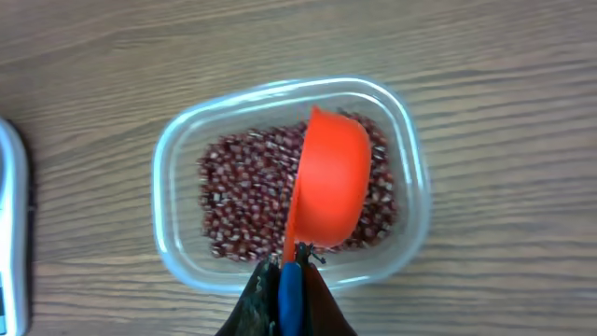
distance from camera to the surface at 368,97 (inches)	7
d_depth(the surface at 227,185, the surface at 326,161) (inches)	4
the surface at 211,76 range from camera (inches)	11
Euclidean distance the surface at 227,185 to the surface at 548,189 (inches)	9
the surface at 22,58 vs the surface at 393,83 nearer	surface at 393,83
